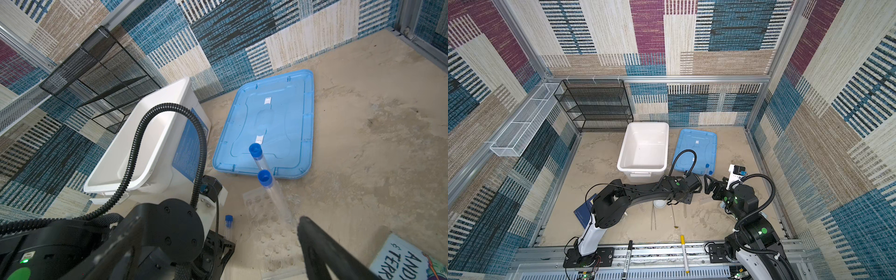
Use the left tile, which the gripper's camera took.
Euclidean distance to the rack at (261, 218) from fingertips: 25.1 cm
